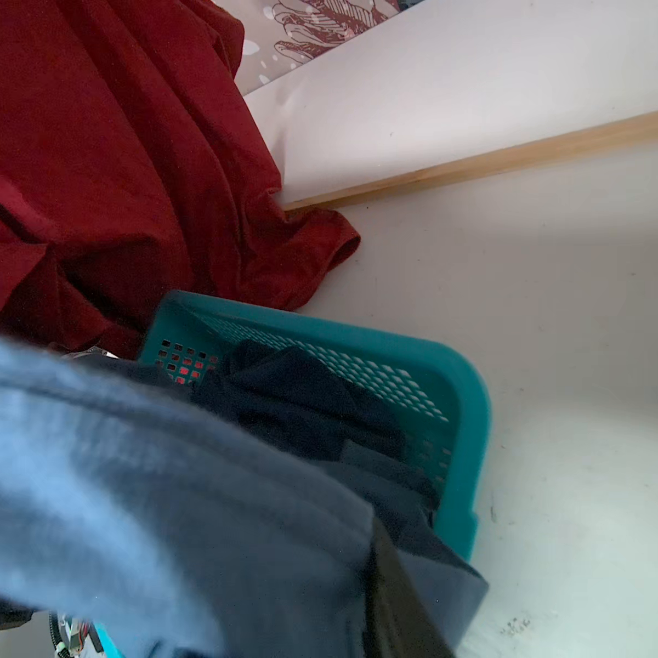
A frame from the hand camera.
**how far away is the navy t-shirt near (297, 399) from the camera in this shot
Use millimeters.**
Maybe 280 millimeters.

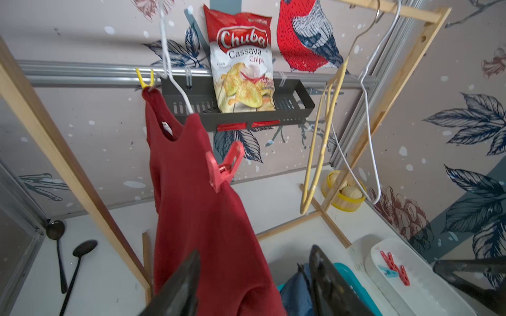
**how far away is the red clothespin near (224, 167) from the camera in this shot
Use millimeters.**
Maybe 141 millimeters.

